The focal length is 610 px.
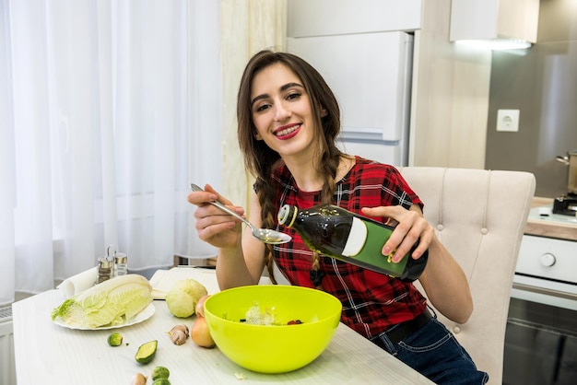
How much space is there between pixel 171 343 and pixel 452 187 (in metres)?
0.87

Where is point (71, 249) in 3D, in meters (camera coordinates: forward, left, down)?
(2.03, 0.73, 0.19)

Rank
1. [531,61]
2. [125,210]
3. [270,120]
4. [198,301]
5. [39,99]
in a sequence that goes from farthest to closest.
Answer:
[531,61] > [125,210] > [39,99] > [270,120] > [198,301]

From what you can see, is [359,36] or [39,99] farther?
[359,36]

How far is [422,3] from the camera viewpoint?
2439 millimetres

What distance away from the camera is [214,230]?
1.24 m

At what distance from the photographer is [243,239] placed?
1646mm

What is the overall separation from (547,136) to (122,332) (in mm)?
2339

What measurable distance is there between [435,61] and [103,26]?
1.38 meters

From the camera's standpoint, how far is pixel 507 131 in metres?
3.00

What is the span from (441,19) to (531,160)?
840mm

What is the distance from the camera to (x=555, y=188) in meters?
2.85

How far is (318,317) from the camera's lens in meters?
1.16

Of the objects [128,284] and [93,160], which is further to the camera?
[93,160]

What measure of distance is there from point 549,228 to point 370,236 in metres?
1.51

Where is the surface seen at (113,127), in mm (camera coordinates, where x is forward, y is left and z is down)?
(2158, 623, -232)

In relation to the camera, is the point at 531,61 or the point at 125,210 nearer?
the point at 125,210

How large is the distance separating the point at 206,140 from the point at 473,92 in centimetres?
134

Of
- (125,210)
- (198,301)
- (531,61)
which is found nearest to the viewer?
(198,301)

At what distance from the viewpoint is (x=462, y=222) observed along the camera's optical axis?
1.61 meters

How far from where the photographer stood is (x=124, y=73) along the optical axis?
2.17m

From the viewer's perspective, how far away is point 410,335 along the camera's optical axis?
4.58ft

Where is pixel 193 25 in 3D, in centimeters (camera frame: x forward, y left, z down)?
(240, 38, -66)
